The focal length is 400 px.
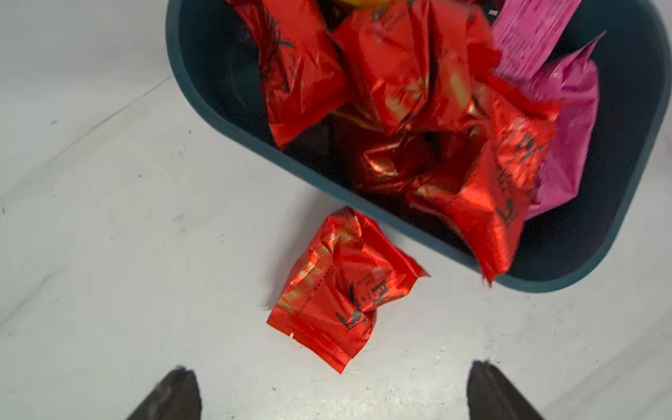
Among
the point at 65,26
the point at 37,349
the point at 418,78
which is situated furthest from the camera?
the point at 37,349

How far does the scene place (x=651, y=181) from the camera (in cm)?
29.0

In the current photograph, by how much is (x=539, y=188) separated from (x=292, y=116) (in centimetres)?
13.5

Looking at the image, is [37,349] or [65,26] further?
[37,349]

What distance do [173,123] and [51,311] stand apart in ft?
0.382

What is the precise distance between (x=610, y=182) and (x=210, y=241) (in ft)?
0.713

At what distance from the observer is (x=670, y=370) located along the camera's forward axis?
12.27 inches

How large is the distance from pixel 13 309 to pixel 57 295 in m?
0.022

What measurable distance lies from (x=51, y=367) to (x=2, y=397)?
0.028m

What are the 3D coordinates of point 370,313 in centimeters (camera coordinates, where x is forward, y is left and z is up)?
(23.2, -1.8, -5.2)

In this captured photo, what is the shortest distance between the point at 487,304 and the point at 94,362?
23.8 cm

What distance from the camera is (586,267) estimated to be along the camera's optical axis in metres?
0.208

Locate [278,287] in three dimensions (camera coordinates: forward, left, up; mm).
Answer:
(241, 35, -42)

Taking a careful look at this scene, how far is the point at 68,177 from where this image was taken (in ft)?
0.683

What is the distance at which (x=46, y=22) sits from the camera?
0.195m

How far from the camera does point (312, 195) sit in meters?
0.238

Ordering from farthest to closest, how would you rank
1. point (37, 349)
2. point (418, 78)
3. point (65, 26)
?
point (37, 349) > point (65, 26) > point (418, 78)

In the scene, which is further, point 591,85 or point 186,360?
point 186,360

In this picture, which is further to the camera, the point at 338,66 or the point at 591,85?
the point at 591,85

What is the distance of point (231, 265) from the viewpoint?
234 millimetres

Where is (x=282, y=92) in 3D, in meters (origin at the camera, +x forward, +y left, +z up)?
(0.169, 0.024, 0.049)

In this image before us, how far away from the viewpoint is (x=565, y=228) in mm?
224

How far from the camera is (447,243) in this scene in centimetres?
19.7
